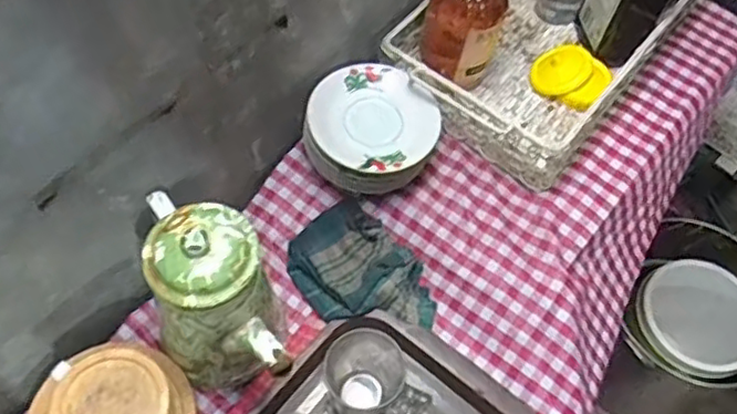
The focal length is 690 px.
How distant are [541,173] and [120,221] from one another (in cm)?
46.0

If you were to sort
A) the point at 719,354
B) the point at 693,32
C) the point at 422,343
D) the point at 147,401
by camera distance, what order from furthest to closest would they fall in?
1. the point at 719,354
2. the point at 693,32
3. the point at 422,343
4. the point at 147,401

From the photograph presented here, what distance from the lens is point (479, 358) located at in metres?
0.76

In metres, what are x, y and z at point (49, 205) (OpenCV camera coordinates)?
(-0.264, -0.001, 0.571)

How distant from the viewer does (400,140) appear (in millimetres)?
783

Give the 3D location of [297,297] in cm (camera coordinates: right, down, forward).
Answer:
(-8.1, 10.2, 78.0)

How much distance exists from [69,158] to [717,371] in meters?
1.16

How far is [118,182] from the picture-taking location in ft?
2.06

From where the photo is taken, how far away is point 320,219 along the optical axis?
0.82 meters

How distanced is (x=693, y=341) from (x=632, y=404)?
251 millimetres

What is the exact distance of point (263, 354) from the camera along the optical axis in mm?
556

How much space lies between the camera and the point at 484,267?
2.541 ft

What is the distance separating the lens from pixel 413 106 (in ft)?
2.63

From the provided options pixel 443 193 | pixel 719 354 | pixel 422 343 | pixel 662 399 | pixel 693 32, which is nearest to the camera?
pixel 422 343

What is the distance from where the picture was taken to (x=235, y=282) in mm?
574

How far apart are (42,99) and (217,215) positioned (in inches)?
6.59

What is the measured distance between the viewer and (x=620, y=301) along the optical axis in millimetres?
858

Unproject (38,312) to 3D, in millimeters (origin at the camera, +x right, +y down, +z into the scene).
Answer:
(-309, 99, 646)

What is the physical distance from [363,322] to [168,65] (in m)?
0.34

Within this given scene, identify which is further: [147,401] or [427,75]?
[427,75]

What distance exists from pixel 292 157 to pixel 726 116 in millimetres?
883

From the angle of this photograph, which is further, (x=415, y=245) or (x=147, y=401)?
(x=415, y=245)
